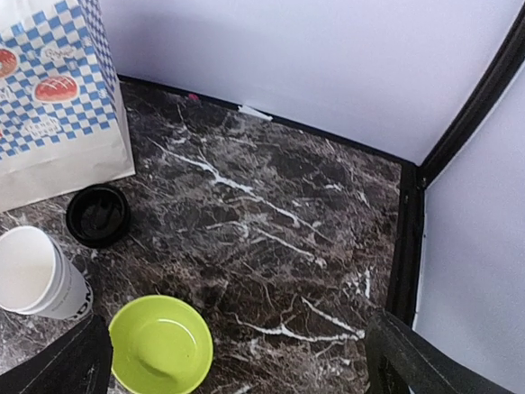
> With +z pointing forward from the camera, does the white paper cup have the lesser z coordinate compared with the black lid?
Yes
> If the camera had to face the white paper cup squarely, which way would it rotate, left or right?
Left
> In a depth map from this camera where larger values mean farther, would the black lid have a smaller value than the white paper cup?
No
